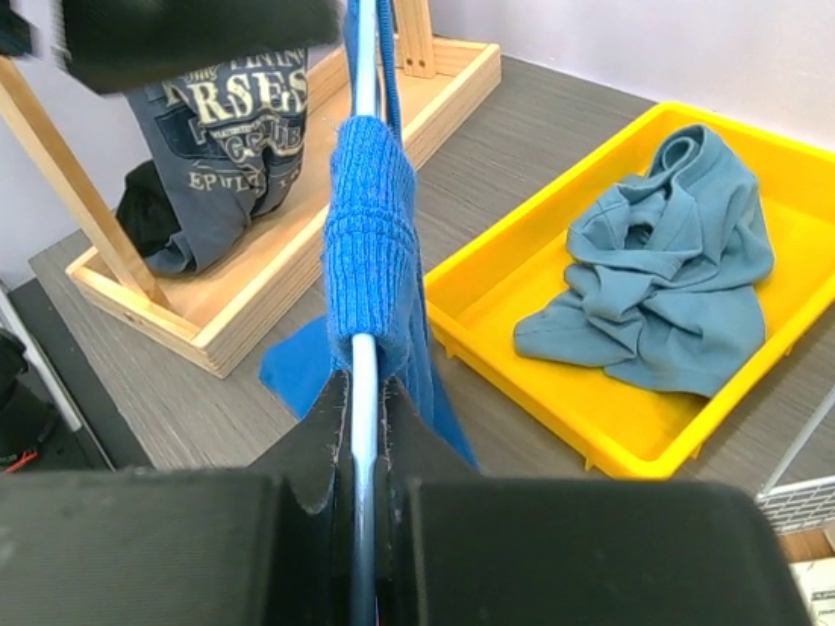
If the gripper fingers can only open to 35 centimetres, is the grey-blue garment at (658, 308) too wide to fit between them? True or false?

false

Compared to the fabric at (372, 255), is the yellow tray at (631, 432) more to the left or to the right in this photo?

right

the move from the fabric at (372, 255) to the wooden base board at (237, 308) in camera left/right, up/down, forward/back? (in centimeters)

left: 13.3 centimetres, down: 0.5 centimetres and forward: 45.2 centimetres

